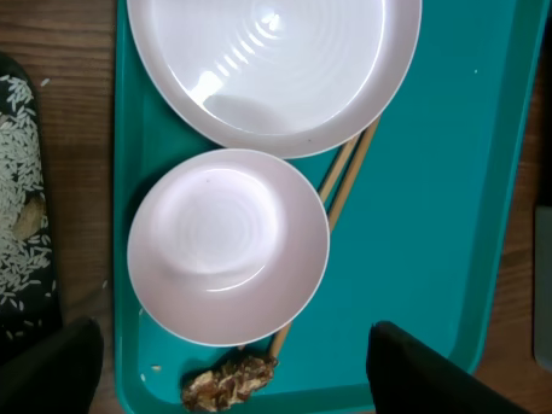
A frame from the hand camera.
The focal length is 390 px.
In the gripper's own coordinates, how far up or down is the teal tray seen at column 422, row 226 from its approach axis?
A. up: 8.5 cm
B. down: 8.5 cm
B
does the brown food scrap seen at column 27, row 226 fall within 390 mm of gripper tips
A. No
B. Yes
B
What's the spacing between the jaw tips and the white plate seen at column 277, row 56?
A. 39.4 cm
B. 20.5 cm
B
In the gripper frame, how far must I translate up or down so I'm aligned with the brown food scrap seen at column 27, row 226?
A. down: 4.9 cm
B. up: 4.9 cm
A
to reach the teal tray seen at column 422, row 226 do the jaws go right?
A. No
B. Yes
B
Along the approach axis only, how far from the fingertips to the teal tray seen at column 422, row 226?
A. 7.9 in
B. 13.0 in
A
